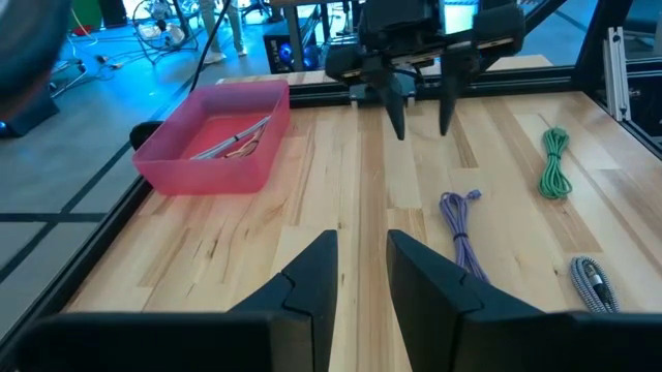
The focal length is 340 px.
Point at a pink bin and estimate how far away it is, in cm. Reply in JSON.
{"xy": [223, 107], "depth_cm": 67.9}
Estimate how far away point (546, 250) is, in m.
0.355
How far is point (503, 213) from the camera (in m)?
0.403
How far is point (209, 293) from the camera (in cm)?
36.5
